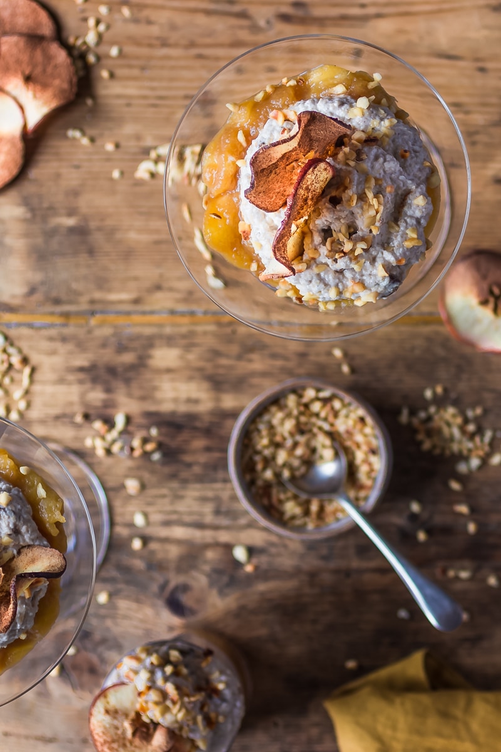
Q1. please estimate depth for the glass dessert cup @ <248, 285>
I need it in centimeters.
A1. The glass dessert cup @ <248, 285> sits about 36.4 centimeters away.

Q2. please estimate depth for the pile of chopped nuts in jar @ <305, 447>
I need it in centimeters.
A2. The pile of chopped nuts in jar @ <305, 447> sits about 42.4 centimeters away.

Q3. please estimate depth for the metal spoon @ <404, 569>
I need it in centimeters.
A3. The metal spoon @ <404, 569> sits about 41.0 centimeters away.

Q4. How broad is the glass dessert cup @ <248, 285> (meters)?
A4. 0.116 meters, roughly.

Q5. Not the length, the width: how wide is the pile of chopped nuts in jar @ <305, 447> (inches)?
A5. Something like 2.5 inches.

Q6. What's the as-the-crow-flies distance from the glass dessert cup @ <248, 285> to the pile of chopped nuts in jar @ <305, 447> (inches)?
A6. 3.7 inches or so.

